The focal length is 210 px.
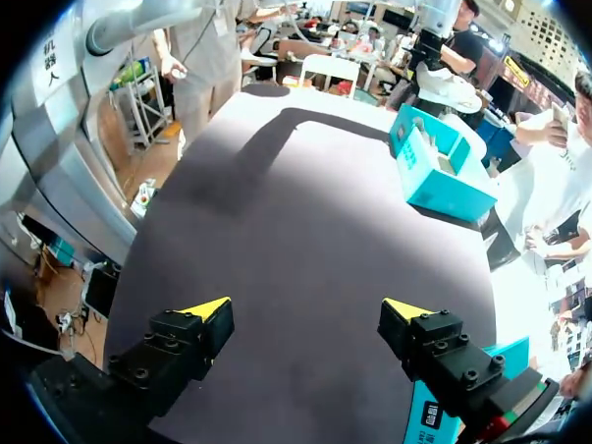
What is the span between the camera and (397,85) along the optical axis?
112.1cm

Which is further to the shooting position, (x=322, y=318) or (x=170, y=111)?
(x=170, y=111)

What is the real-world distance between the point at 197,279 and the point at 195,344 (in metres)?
0.319

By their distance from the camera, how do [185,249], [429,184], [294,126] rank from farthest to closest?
1. [294,126]
2. [429,184]
3. [185,249]

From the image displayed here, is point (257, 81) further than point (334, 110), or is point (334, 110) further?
point (257, 81)

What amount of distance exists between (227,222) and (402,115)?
0.653 metres

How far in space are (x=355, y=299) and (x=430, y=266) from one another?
0.218 m

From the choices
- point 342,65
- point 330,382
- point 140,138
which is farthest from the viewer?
point 140,138

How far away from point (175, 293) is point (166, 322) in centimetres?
32.7

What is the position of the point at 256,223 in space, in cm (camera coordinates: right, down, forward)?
(-8.2, 0.3, 42.4)

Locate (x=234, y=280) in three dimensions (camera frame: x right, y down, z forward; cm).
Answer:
(-11.4, 10.6, 35.7)

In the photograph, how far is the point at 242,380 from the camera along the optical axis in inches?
10.34

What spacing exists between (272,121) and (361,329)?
0.650m

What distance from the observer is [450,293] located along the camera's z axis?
1.237 feet

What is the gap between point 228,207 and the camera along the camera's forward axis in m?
0.437

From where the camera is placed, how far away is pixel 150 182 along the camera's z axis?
53.21 inches

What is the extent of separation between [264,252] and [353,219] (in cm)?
21.3

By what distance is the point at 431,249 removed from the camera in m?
0.437

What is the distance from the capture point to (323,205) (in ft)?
1.531

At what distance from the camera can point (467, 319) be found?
0.339 metres

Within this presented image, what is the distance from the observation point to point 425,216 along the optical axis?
0.492 m

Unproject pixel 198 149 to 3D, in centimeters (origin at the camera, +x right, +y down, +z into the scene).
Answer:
(-28.5, -21.1, 53.1)

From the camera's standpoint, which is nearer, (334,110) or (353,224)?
(353,224)
